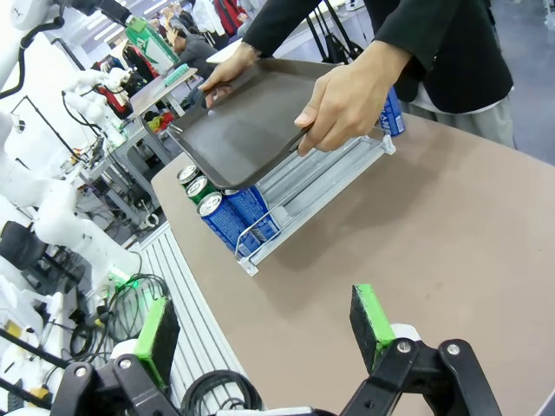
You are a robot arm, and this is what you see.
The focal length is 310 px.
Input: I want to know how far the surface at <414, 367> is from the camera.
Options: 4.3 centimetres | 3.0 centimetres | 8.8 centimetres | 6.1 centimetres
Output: 8.8 centimetres
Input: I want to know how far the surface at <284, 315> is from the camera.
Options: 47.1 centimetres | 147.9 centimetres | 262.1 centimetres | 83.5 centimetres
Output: 47.1 centimetres
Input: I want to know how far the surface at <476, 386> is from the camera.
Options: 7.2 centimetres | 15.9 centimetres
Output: 7.2 centimetres
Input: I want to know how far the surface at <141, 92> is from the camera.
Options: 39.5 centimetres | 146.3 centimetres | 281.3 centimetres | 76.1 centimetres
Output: 281.3 centimetres
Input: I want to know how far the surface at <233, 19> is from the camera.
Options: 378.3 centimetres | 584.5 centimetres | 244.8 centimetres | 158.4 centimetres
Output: 378.3 centimetres
